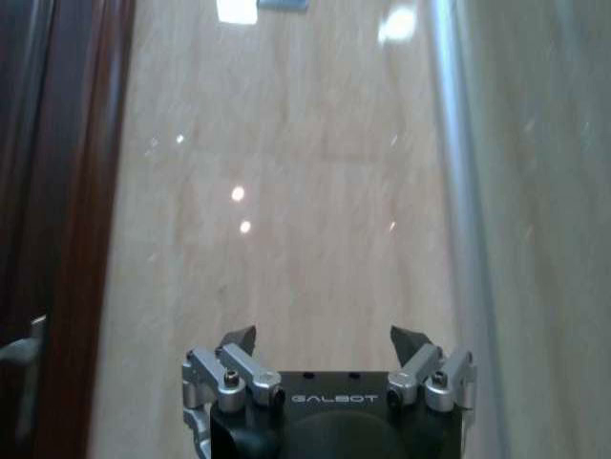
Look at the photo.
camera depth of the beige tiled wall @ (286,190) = 0.52 m
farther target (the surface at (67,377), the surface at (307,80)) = the surface at (307,80)
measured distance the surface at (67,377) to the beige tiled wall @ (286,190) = 0.36 m
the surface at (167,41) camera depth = 0.53 m
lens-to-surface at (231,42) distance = 0.55 m
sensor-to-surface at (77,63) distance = 0.48 m
